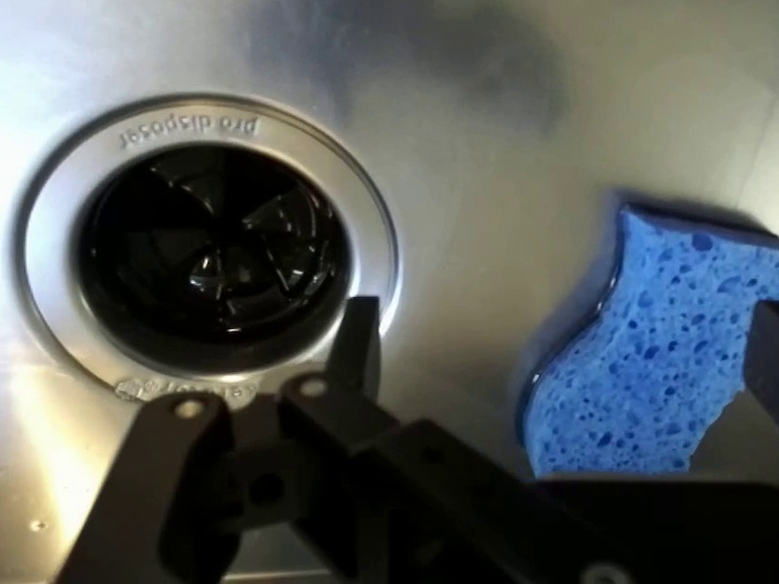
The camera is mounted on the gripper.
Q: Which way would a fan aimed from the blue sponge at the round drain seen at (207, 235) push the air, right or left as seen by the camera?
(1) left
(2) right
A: (1) left
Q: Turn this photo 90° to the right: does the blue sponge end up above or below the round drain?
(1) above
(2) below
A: (2) below
